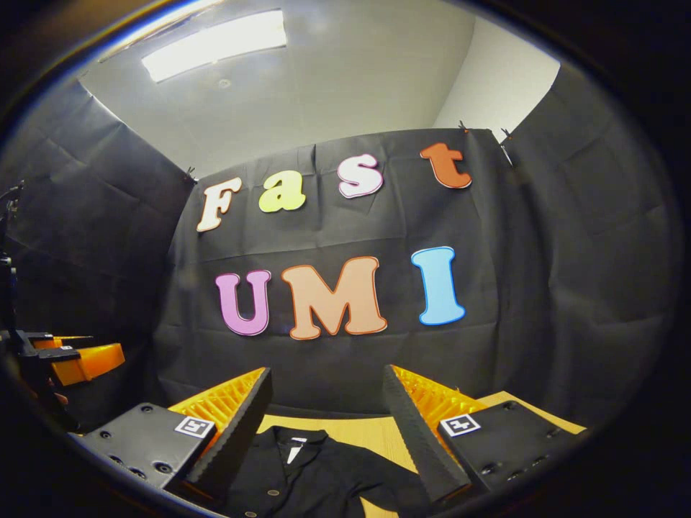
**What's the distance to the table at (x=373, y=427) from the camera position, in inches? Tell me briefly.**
I'd say 21.8 inches.

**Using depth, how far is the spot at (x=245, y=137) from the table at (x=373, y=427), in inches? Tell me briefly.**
About 92.0 inches apart.

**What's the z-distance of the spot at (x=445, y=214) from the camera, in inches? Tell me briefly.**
It's 33.5 inches away.

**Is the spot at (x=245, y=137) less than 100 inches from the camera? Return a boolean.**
True

